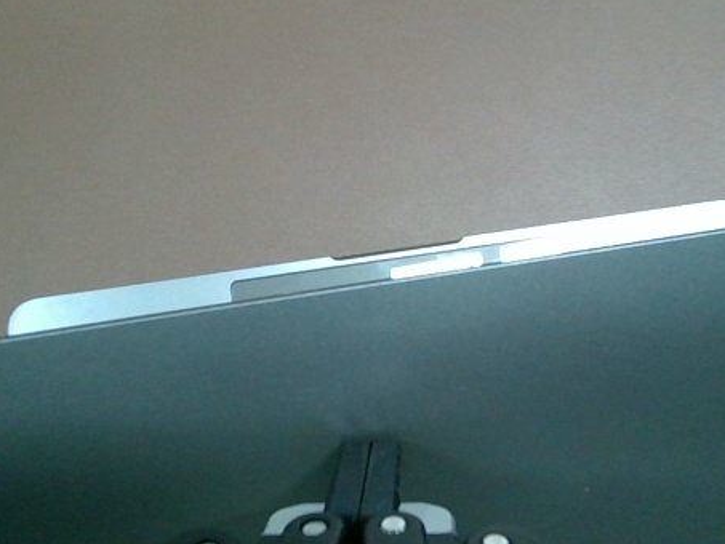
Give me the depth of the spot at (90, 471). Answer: 0.163m
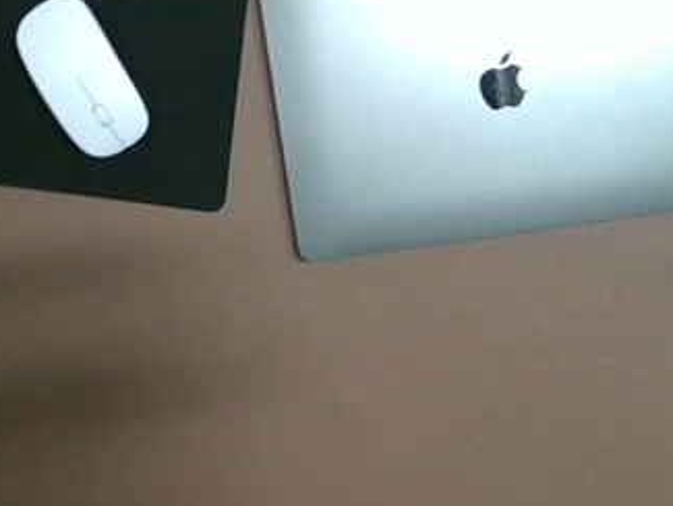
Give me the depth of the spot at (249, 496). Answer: 0.616m
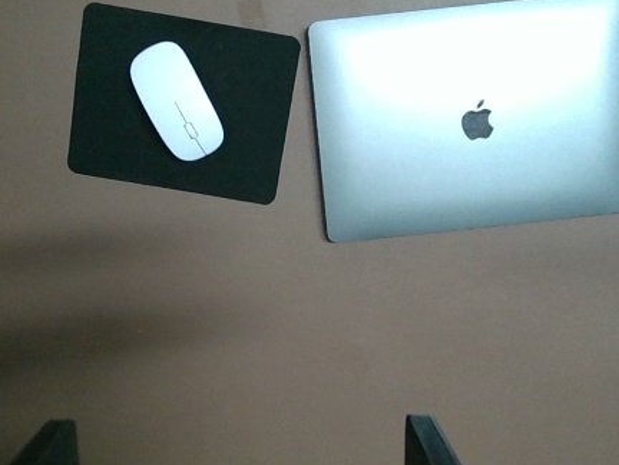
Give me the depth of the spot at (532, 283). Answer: 0.579m
